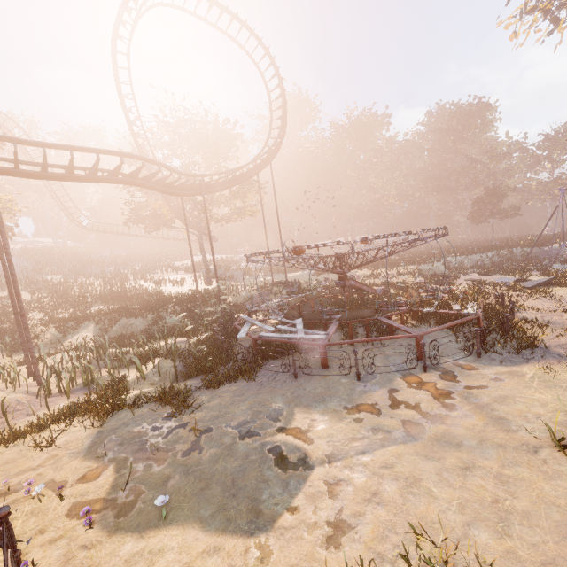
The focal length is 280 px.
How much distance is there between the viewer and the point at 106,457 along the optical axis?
6551 millimetres

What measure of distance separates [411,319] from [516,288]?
8651mm

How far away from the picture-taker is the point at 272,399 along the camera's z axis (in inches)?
322

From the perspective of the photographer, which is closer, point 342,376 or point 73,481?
point 73,481

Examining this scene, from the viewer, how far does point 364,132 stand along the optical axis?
70.2m

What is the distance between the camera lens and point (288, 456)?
18.9 ft

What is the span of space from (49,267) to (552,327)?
52193 mm

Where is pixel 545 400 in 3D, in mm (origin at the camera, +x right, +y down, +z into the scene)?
(5815, 2588, 6297)

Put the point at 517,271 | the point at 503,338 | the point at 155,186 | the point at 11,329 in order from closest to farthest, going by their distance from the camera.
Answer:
1. the point at 503,338
2. the point at 155,186
3. the point at 11,329
4. the point at 517,271

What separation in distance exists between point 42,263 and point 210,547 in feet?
158

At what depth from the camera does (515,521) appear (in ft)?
12.8

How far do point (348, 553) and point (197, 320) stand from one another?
18.2 metres

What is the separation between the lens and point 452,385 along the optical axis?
760cm

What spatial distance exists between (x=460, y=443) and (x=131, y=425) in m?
7.94

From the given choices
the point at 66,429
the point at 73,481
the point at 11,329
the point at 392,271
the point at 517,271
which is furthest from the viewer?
the point at 392,271

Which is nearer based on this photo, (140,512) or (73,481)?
(140,512)

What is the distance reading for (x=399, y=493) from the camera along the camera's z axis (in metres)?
4.53

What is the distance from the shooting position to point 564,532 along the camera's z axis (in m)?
3.64

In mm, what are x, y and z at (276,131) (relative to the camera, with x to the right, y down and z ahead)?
(-1696, -38788, 72375)

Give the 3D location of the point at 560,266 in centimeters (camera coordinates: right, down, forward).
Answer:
(2252, -141, 2306)

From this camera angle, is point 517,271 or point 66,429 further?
point 517,271

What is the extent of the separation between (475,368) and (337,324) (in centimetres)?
485

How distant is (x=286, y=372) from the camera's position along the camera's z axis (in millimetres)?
9461
